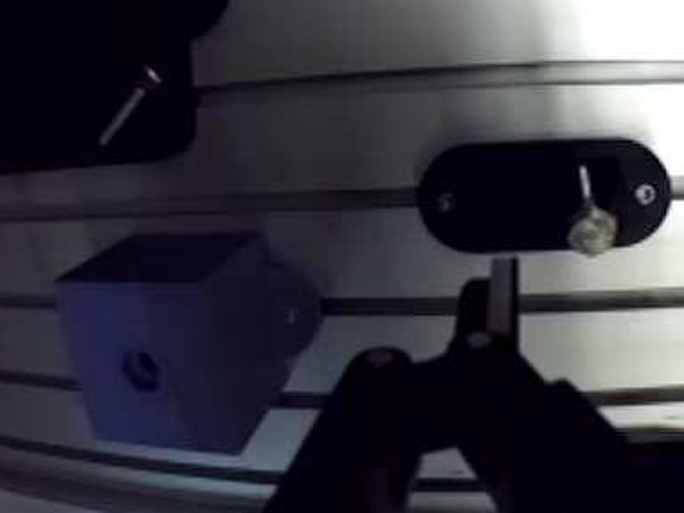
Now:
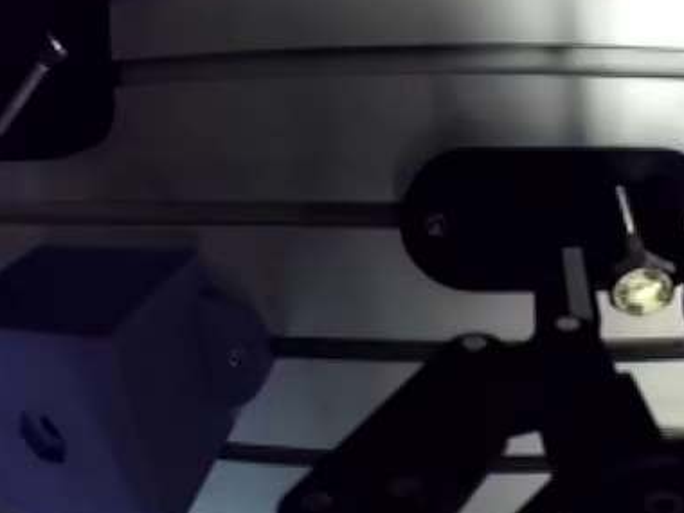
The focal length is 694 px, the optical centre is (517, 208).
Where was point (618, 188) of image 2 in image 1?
[581, 168]
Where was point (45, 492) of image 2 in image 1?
[138, 420]
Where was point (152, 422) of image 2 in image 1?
[229, 355]
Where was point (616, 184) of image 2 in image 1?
[579, 165]
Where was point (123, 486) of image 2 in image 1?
[204, 406]
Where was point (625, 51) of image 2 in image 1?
[584, 64]
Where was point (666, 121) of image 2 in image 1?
[619, 116]
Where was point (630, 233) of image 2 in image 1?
[586, 196]
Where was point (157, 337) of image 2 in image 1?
[234, 291]
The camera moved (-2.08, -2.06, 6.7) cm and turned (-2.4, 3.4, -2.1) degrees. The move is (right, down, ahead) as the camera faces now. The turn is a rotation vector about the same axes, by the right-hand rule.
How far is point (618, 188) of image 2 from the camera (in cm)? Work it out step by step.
In image 1: (581, 168)
Lens distortion: small
Corrected for the turn = (581, 168) rotated by (2.4, -3.4, 2.1) degrees = (542, 141)
Disparity in x = 542 − 618 = -76 px
Pixels from centre = 542 − 517 = 25 px
Depth = (focal length × move right − pixels from centre × move ahead) ÷ disparity = (694 × (-2.08) − 25 × 6.7) ÷ (-76) = (-1443.52 − 167.5) ÷ (-76) = -1611.02 ÷ (-76) = 21.2 cm
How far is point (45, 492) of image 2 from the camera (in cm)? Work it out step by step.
In image 1: (138, 420)
Lens distortion: too large to triangulate
Depth ≈ 17.2 cm
